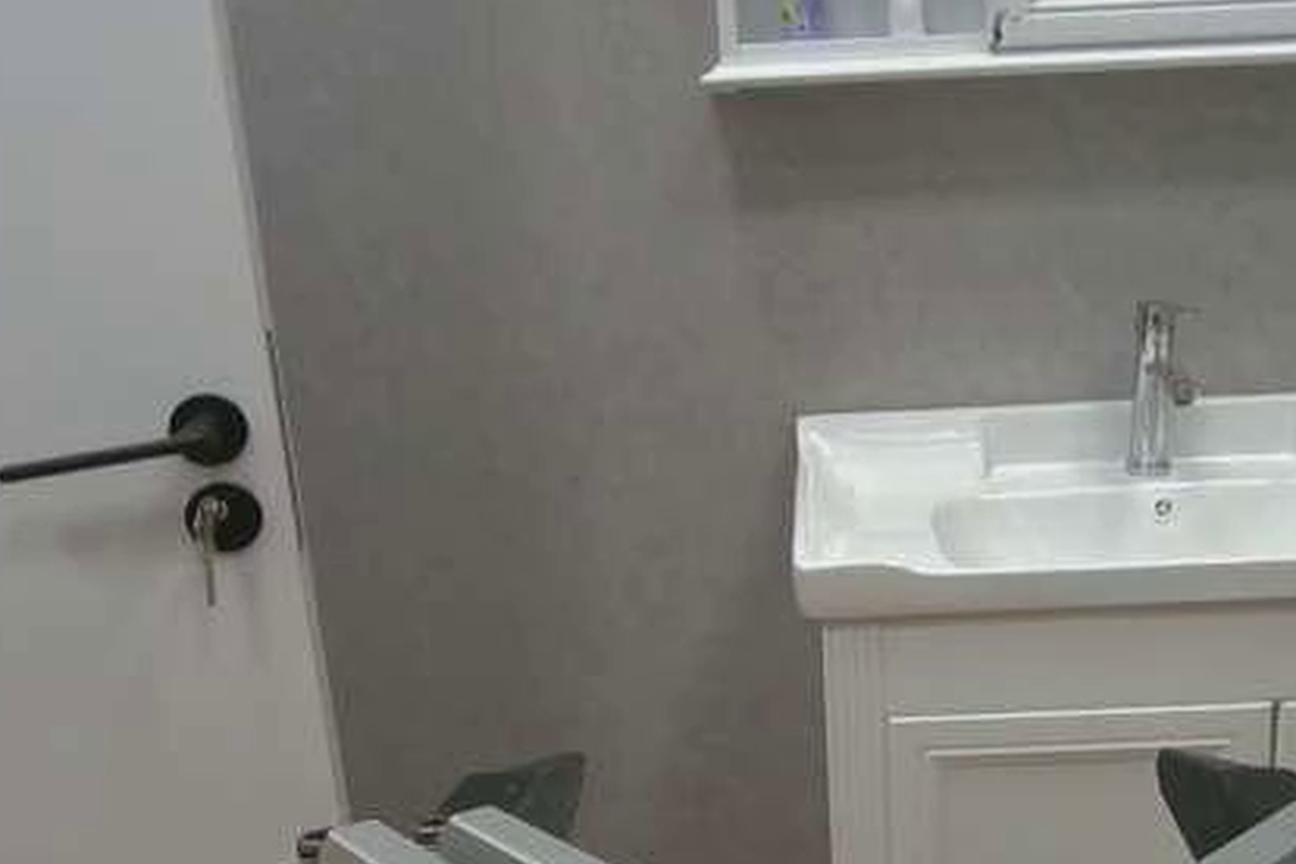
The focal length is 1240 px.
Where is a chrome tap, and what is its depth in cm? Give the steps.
Position in the image: (1162, 389)
Edges: (1158, 472), (1169, 304)
Size in the image = sqrt((1169 - 1158)^2 + (472 - 304)^2) = 168 px
Physical size: about 19.0 cm
Depth = focal length * physical size / size in the image = 1240 * 19.0 / 168 = 140.2 cm
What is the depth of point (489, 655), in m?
1.536
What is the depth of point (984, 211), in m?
1.390
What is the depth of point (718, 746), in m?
1.570
